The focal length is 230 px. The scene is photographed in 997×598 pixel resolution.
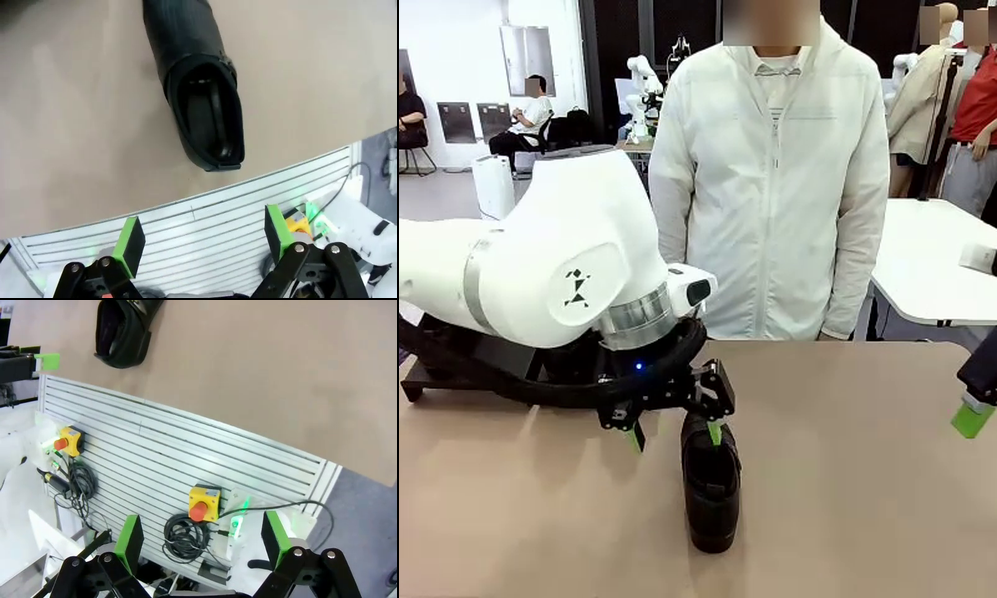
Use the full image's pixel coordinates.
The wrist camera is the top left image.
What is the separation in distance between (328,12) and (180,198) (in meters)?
0.406

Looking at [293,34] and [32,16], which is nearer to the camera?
[32,16]

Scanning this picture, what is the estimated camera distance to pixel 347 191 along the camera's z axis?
570mm

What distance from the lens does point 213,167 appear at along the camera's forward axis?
0.750 ft

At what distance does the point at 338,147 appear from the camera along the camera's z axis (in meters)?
0.373

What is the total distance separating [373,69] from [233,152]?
1.255 feet

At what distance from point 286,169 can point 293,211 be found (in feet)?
0.405

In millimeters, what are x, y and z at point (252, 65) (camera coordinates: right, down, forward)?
(74, -124, 296)

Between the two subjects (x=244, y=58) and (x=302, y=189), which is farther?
(x=302, y=189)

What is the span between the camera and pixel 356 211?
479mm

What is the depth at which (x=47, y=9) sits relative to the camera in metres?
0.209

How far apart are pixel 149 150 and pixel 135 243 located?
188mm

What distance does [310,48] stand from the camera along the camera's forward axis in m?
0.306

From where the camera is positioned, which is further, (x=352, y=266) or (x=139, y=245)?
(x=139, y=245)

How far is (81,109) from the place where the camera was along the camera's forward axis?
264mm

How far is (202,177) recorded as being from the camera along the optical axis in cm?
32.8

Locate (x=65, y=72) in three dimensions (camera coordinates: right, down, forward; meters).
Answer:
(-0.178, -0.106, 0.245)
